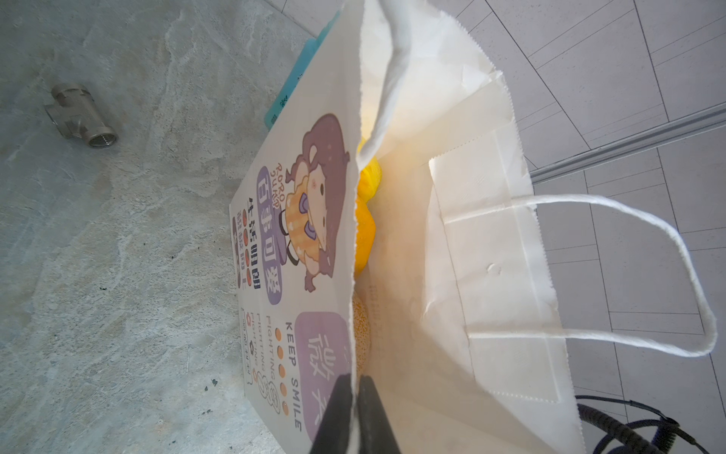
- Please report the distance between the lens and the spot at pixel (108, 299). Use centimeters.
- The range from the camera to the spot at pixel (108, 299) is 23.1 centimetres.
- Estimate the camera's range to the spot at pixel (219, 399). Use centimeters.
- The depth of the spot at pixel (219, 399) is 26.9 centimetres.
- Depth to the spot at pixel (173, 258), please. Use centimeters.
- The image puts the spot at pixel (173, 258) at a depth of 26.5 centimetres.
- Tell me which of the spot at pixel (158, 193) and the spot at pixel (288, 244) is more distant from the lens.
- Depth comparison of the spot at pixel (158, 193) and the spot at pixel (288, 244): the farther is the spot at pixel (158, 193).
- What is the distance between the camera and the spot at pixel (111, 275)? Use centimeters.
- Relative to the camera, the spot at pixel (111, 275) sits at a depth of 23.5 centimetres.
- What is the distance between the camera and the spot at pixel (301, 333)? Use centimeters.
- The spot at pixel (301, 333) appears at a camera distance of 13.1 centimetres.
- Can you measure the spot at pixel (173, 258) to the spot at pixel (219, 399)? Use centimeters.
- The spot at pixel (219, 399) lies at a distance from the spot at pixel (173, 258) of about 14.8 centimetres.
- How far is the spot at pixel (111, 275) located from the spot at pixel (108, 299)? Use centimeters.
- Going straight from the spot at pixel (111, 275) to the spot at pixel (108, 299) covers 2.0 centimetres.
